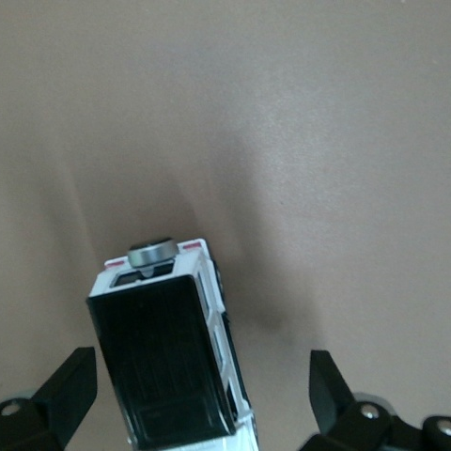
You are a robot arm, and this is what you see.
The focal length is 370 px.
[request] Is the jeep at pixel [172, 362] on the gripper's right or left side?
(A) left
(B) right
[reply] (A)
